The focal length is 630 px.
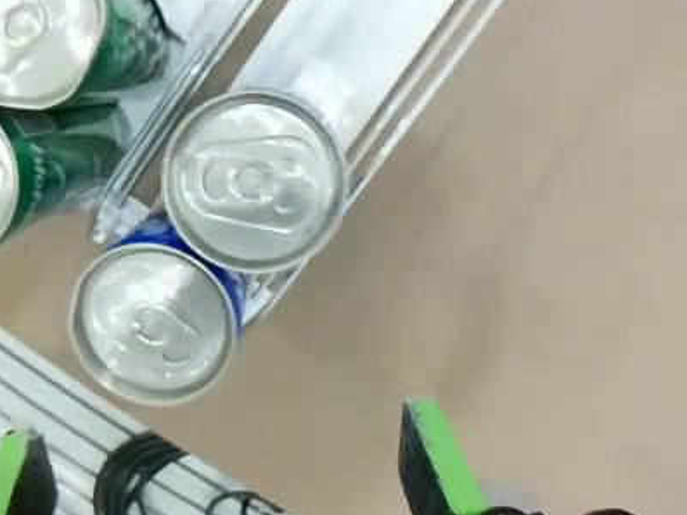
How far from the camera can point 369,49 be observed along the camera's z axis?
287mm

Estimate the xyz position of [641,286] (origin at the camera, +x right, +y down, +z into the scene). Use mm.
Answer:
(175, 16, 338)

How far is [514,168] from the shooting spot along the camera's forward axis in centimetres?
31.4

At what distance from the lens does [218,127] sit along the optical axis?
16.1 cm

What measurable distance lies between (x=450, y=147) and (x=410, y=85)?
3.7 centimetres

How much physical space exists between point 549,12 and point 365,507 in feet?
0.98

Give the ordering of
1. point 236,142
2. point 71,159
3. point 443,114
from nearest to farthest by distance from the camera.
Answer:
point 236,142
point 71,159
point 443,114

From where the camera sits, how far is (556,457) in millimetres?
363

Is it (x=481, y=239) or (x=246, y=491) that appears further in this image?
(x=246, y=491)

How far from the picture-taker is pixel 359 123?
0.971 feet

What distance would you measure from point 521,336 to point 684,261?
0.11 metres

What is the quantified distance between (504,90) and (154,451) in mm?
387

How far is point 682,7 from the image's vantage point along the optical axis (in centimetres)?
29.9

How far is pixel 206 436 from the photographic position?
339 millimetres

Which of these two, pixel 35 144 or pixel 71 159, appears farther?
pixel 71 159

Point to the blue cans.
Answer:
(253, 180)

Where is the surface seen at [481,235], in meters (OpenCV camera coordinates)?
(0.073, -0.011, 0.322)

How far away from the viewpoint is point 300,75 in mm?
288
